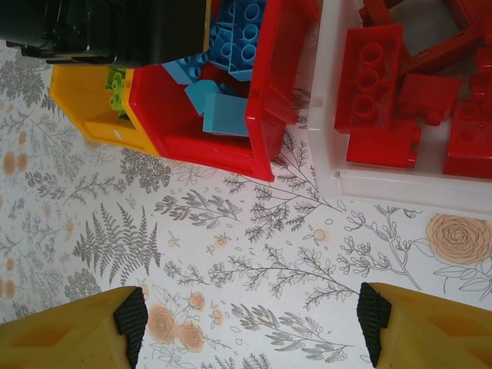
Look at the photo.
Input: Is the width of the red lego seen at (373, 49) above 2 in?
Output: No.
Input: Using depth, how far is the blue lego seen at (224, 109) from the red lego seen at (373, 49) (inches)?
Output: About 4.5 in.
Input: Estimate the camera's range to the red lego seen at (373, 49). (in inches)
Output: About 7.2 in.
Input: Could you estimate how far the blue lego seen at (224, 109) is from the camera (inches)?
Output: About 9.6 in.
